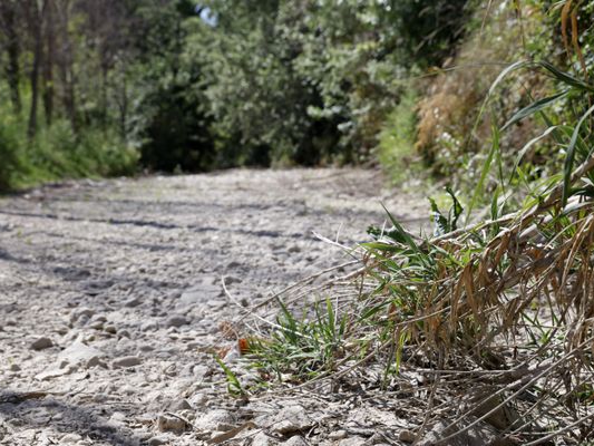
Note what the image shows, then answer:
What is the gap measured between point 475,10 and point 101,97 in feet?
58.9

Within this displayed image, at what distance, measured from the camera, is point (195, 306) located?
12.1ft

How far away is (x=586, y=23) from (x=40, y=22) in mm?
11746

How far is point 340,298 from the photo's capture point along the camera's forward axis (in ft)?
8.35

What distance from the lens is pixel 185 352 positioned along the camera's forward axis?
9.50ft

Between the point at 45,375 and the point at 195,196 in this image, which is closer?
the point at 45,375

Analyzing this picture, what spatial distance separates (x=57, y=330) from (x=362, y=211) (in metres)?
4.63

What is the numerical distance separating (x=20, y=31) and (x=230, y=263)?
13766mm

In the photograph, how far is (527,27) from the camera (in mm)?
6109

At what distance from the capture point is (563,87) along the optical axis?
4812 mm

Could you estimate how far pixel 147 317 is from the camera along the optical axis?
3554 mm

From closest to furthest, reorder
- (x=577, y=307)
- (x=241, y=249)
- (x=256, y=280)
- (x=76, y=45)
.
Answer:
1. (x=577, y=307)
2. (x=256, y=280)
3. (x=241, y=249)
4. (x=76, y=45)

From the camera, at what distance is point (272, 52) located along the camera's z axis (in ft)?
65.1

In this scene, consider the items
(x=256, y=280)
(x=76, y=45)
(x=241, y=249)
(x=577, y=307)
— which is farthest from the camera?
(x=76, y=45)

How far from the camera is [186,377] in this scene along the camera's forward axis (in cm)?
259

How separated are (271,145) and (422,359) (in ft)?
62.5

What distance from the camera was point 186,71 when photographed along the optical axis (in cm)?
2452

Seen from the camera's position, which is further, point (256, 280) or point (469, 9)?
point (469, 9)

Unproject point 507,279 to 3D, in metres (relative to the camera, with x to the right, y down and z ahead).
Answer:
(0.53, 0.14, 1.85)

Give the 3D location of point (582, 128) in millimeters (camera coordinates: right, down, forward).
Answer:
(756, -250, 1960)

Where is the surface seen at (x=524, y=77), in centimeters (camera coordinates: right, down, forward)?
(177, -113, 575)

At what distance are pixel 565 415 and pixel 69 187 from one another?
10.7 meters
